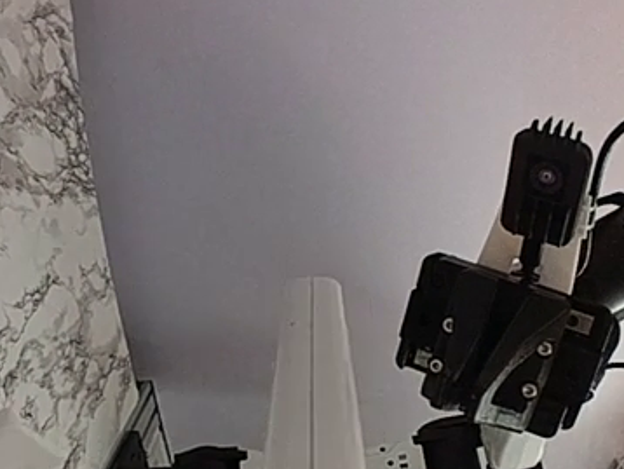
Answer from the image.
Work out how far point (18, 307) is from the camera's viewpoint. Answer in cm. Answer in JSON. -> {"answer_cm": 45.6}
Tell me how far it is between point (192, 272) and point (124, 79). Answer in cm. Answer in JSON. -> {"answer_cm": 26.7}
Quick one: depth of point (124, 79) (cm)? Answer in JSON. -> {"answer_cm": 71.1}
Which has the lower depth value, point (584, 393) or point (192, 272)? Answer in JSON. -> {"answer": "point (584, 393)"}
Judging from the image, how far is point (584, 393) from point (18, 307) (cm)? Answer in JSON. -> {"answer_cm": 43.1}
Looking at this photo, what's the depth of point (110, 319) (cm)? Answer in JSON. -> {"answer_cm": 67.8}
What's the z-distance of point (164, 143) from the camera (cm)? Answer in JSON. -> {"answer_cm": 72.8}
